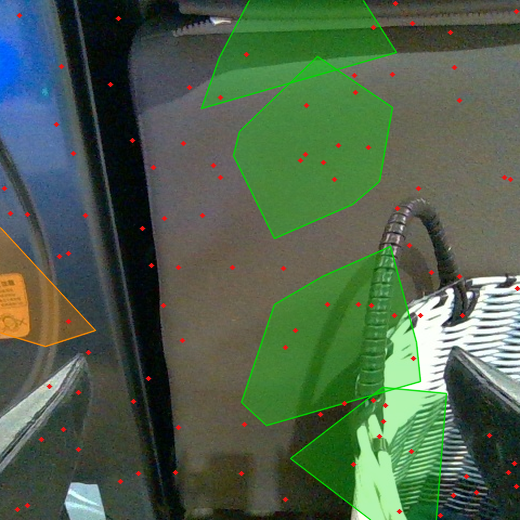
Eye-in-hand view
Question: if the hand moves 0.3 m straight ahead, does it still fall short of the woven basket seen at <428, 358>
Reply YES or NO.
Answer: NO

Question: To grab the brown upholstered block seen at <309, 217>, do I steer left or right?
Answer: Right

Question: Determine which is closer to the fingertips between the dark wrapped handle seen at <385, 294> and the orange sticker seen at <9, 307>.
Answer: The dark wrapped handle

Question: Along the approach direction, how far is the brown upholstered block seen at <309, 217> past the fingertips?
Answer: 0.199 m

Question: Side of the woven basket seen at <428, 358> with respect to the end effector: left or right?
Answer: Right

